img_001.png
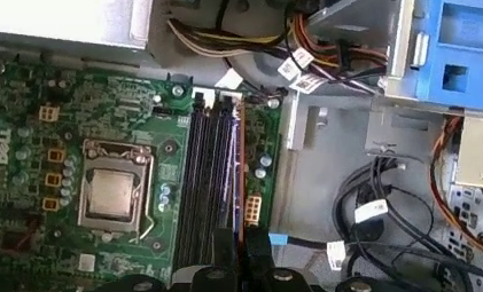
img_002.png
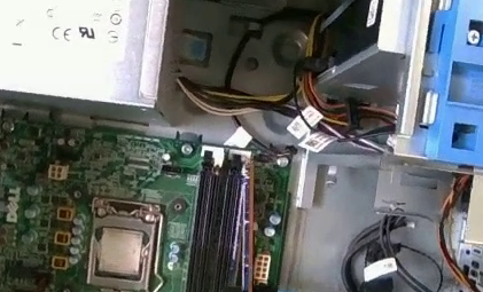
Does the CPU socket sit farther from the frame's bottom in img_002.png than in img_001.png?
no
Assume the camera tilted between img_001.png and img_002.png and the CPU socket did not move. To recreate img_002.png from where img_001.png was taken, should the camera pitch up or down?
up
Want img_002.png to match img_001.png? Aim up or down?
down
